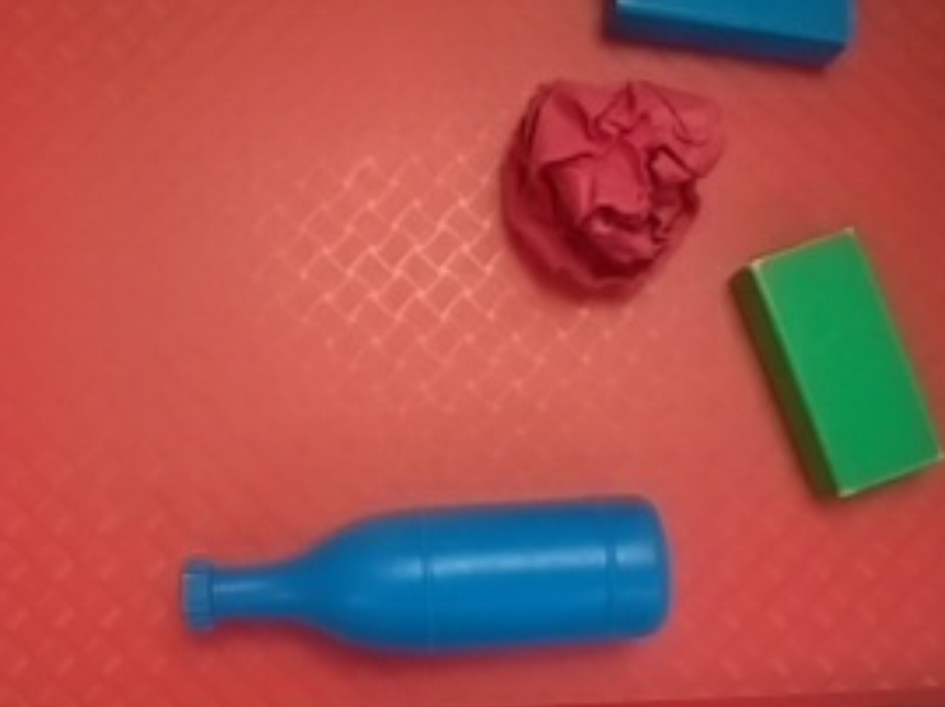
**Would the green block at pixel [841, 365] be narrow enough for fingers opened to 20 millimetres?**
nope

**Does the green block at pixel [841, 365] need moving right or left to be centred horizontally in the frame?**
left

